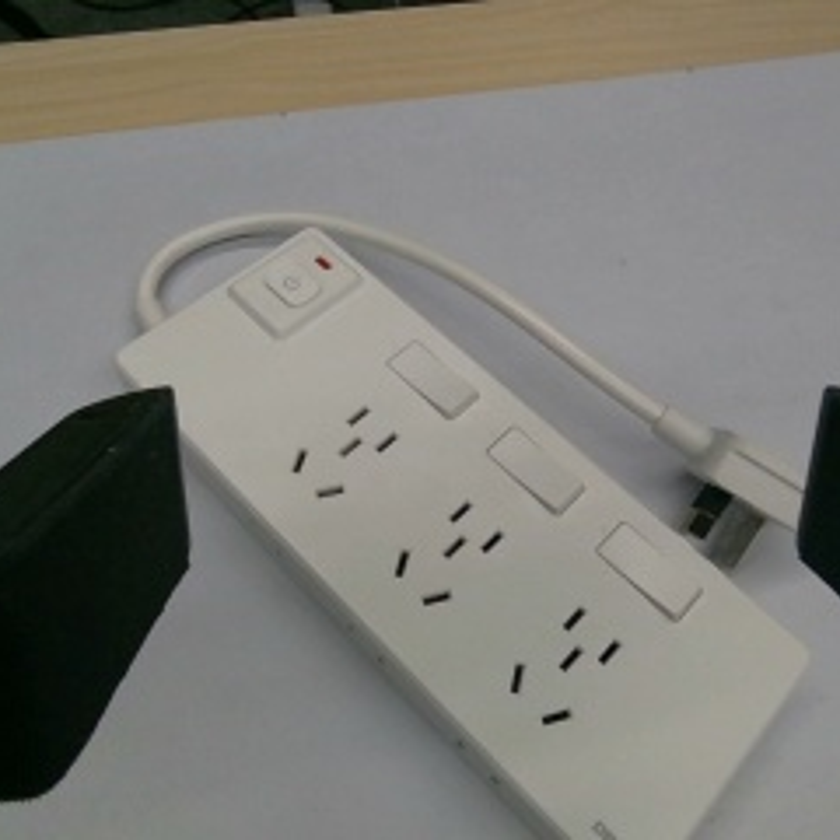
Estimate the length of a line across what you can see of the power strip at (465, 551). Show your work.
Actual span ≈ 21.1 cm
Opposite edges: (195, 304), (722, 786)
Span in pixels = √((722 - 195)² + (786 - 304)²) = 714 px
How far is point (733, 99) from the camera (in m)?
0.36
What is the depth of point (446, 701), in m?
0.20
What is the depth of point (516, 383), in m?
0.28
